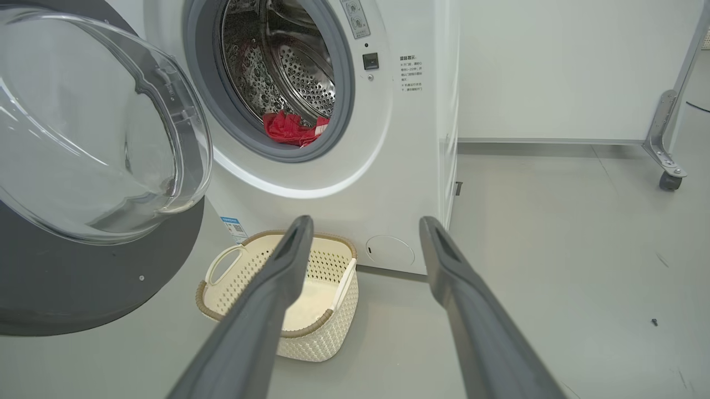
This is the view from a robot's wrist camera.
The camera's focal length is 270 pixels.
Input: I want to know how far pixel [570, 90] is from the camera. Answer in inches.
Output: approximately 29.5 in
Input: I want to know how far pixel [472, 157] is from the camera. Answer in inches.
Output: approximately 42.3 in
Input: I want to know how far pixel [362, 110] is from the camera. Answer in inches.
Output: approximately 17.2 in
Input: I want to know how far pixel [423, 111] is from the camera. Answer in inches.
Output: approximately 15.4 in
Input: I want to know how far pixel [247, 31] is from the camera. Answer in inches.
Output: approximately 19.8 in
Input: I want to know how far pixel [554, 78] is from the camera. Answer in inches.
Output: approximately 29.4 in
